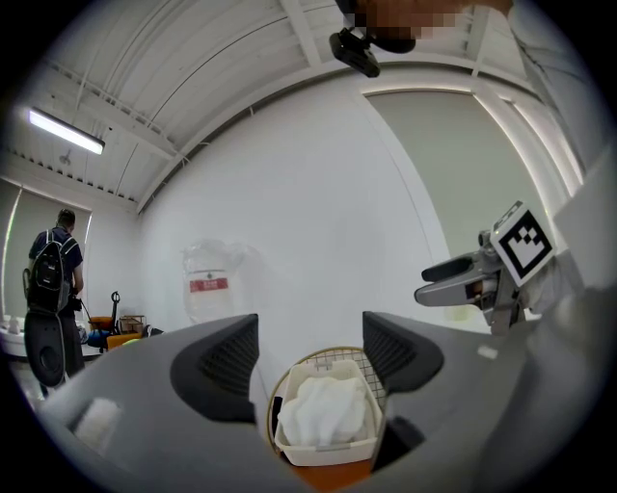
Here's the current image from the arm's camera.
- distance the surface at x=328, y=272 to the surface at x=206, y=140 (cm): 197.5
- distance the surface at x=281, y=322 to the surface at x=380, y=283 (cm): 49.0
- distance the surface at x=286, y=225 to the surface at x=326, y=234 (cm): 21.5
